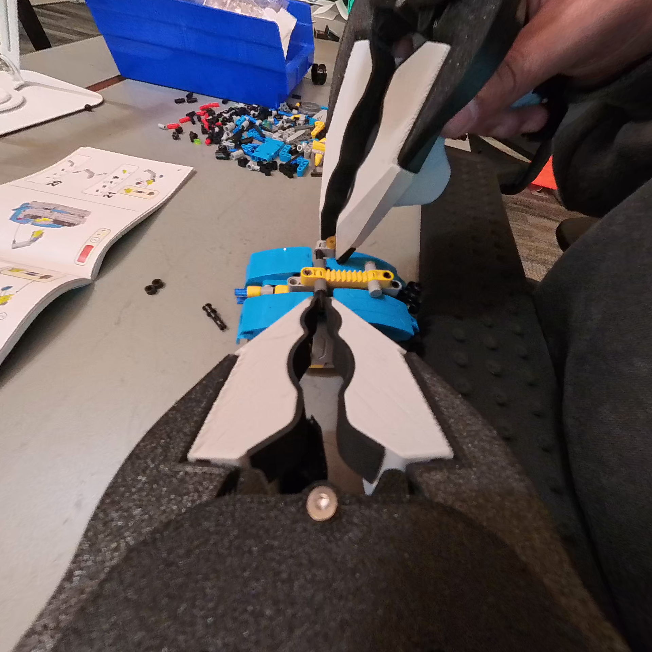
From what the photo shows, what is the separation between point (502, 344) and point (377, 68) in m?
0.188

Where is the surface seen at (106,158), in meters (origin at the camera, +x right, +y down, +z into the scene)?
(-0.247, -0.188, 0.308)

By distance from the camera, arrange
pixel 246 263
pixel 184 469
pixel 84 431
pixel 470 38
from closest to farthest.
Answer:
pixel 184 469 < pixel 470 38 < pixel 84 431 < pixel 246 263

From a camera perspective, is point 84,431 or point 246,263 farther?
point 246,263

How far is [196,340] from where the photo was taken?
0.645 ft

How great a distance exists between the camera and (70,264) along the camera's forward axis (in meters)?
0.212

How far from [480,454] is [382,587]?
3.7 centimetres

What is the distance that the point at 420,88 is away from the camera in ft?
0.362

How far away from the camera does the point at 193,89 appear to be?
447 mm

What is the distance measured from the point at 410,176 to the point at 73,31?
4.230m

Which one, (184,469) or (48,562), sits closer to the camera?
(184,469)

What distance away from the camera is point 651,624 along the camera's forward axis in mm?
114

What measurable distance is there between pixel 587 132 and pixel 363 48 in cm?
15.1

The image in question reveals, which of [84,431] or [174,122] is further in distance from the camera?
[174,122]

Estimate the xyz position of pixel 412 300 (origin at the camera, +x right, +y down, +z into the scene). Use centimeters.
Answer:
(5.6, -1.7, 17.9)

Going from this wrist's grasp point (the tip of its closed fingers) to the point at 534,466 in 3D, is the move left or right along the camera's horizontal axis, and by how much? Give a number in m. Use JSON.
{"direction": "right", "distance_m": 0.118}

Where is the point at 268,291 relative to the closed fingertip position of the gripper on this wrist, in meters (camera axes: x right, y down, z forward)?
(-0.035, -0.006, 0.014)

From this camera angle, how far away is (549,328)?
215 mm

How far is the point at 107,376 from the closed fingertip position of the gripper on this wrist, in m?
0.148

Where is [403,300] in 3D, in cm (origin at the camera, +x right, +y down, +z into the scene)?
(5.0, -1.6, 17.7)

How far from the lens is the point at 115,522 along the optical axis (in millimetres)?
52

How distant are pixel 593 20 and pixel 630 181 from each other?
120 millimetres

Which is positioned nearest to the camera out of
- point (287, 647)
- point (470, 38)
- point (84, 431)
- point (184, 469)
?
point (287, 647)

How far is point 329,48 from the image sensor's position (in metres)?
0.743

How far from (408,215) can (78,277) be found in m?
0.321

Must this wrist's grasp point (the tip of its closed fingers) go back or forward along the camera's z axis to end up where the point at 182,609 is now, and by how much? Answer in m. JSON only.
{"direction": "back", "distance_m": 0.113}

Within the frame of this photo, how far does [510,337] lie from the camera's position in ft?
0.681
